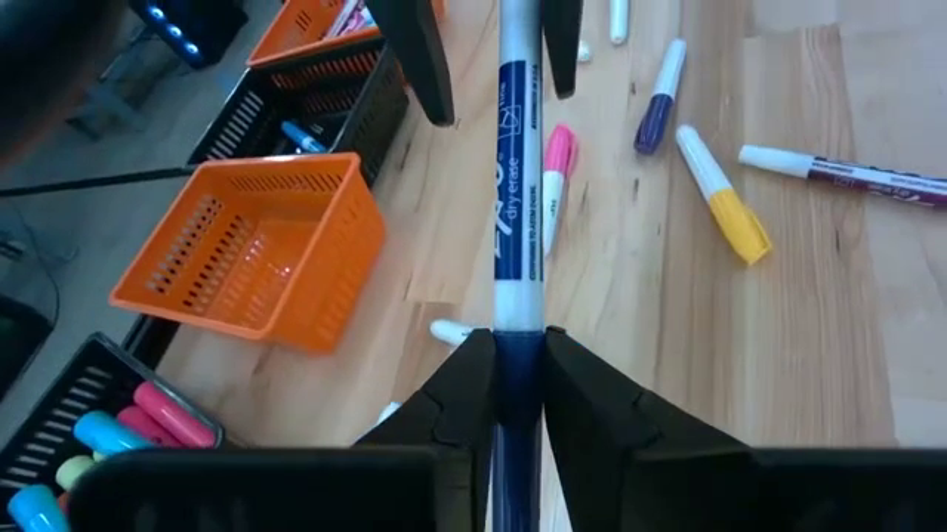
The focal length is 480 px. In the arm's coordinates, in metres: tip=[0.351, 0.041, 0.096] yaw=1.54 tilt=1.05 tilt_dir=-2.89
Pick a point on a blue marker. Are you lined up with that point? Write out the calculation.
Blue marker: at (509, 192)
Spot straight below the gripper: (520, 353)
Offset right in the image ≈ 0.009 m (measured parallel to the ground, though from here the point appears left of the landing spot)
Offset up in the image ≈ 0.024 m
Image right, in the arm's axes = (cos(yaw), sin(yaw)) = (cos(1.54), sin(1.54)) = (0.031, 1.000)
Image up, in the arm's axes = (-sin(yaw), cos(yaw)) = (-1.000, 0.031)
Move = offset right * image right + offset up * image up = 0.009 * (0.031, 1.000) + 0.024 * (-1.000, 0.031) = (-0.024, 0.010) m
Target = tip + move = (0.351, 0.041) + (-0.024, 0.010) = (0.327, 0.051) m
Distance to move = sqrt((-0.024)^2 + 0.010^2) = 0.026 m
Lined up (within 0.02 m)? 0.026 >= 0.02, so no
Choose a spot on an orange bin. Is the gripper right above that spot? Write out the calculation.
Orange bin: at (243, 253)
Spot straight below the gripper: (520, 353)
Offset right in the image ≈ -0.241 m
Offset up in the image ≈ 0.169 m
Image right, in the arm's axes = (cos(yaw), sin(yaw)) = (cos(1.54), sin(1.54)) = (0.031, 1.000)
Image up, in the arm's axes = (-sin(yaw), cos(yaw)) = (-1.000, 0.031)
Move = offset right * image right + offset up * image up = -0.241 * (0.031, 1.000) + 0.169 * (-1.000, 0.031) = (-0.176, -0.236) m
Target = tip + move = (0.351, 0.041) + (-0.176, -0.236) = (0.175, -0.195) m
Distance to move = sqrt((-0.176)^2 + (-0.236)^2) = 0.294 m
Lined up (within 0.02 m)? 0.294 >= 0.02, so no
